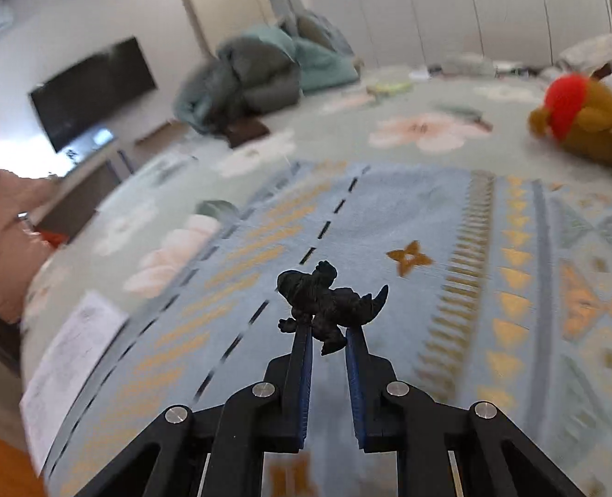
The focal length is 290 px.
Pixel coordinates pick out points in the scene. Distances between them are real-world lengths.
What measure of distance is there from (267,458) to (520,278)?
9.21 inches

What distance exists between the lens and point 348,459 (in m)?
0.136

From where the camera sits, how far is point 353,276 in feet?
0.811

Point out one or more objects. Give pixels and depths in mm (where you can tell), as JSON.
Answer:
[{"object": "TV", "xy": [90, 90]}, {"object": "blue patterned blanket", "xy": [415, 220], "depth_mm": 278}, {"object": "red cap", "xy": [566, 104]}]

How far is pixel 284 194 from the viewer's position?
1.311 feet

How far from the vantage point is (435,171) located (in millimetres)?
334

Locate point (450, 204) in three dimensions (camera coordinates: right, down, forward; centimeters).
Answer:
(15.5, -4.9, 27.8)

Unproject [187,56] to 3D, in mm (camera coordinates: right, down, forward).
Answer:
(-1062, -1680, 1931)

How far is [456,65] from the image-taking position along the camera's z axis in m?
0.738

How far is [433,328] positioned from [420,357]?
0.025 meters

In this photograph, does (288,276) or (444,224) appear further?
(444,224)

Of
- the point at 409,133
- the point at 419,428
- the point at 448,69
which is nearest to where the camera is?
the point at 419,428

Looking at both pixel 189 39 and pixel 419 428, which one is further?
pixel 189 39

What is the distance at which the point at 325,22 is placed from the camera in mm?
962

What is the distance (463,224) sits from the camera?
25.1cm

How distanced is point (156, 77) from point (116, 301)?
2.250 m

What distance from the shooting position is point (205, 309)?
27.4cm

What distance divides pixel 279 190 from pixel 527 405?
38.8 centimetres
